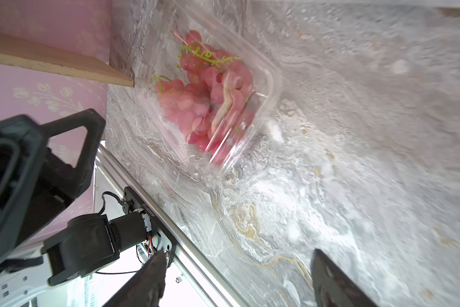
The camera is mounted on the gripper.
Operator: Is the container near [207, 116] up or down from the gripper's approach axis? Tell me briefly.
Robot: Move the gripper up.
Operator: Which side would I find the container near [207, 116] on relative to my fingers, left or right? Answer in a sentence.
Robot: Horizontally, the container near [207, 116] is offset from the gripper to the left.
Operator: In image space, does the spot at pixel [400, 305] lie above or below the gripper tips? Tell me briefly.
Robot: In the camera image, the spot at pixel [400, 305] is below the gripper tips.
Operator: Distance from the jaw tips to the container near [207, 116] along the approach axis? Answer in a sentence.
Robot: To be level with the container near [207, 116], the gripper must still advance 0.140 meters.
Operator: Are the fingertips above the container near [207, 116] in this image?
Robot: No.
